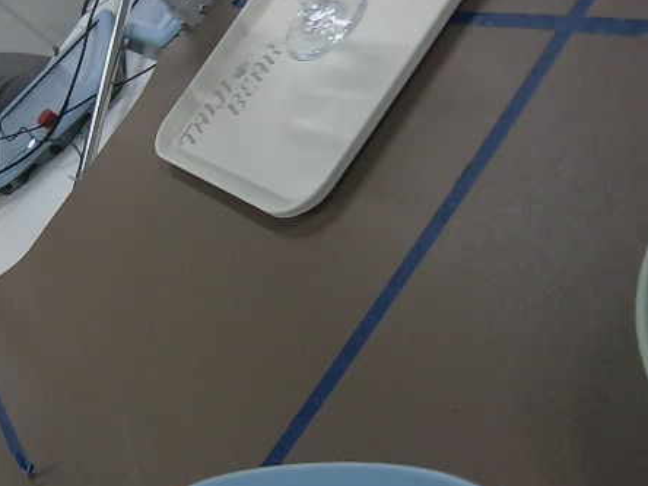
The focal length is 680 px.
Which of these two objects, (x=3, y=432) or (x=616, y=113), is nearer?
(x=616, y=113)

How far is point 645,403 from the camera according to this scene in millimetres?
250

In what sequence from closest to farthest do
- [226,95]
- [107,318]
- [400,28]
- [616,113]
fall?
[616,113] → [400,28] → [107,318] → [226,95]

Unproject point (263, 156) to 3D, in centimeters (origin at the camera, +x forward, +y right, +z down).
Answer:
(46.9, -4.2, -6.0)

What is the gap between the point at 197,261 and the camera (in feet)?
1.49

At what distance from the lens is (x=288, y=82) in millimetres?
499

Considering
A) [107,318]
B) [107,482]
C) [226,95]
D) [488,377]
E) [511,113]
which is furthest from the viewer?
[226,95]

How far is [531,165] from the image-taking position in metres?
0.33

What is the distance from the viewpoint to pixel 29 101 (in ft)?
3.53

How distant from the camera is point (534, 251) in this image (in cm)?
30.8

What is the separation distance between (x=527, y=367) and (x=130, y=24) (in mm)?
869

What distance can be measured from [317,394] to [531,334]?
0.357 feet

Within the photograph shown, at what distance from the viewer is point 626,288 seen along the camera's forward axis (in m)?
0.28

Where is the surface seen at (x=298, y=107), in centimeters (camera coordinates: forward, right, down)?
(47.5, -1.8, -9.5)

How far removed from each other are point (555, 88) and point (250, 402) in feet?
0.74

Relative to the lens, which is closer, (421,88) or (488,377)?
(488,377)

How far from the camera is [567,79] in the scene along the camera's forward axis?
347 millimetres

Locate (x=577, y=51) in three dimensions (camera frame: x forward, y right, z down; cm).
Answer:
(35.3, 12.7, -9.6)

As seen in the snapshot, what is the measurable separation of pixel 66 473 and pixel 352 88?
0.31 meters

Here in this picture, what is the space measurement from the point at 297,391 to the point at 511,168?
154 millimetres

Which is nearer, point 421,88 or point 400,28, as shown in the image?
point 421,88

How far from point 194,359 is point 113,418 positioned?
0.235 ft

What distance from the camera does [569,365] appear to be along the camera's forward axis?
0.896ft
